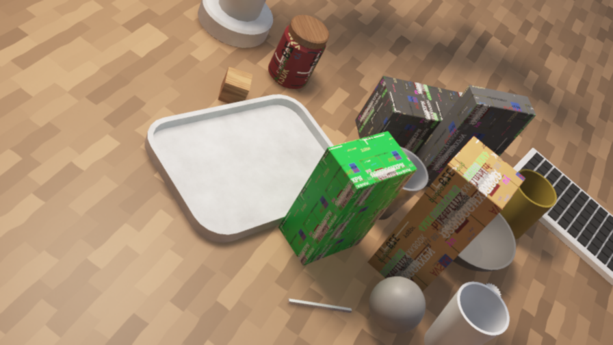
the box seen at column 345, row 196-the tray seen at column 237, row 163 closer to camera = The box.
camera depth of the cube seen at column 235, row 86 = 98 centimetres.
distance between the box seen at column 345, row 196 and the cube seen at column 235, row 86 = 28 centimetres.
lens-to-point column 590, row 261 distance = 108 centimetres.
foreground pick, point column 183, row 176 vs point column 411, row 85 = Point column 183, row 176.
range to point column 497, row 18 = 147 centimetres.
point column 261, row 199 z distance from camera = 91 centimetres.
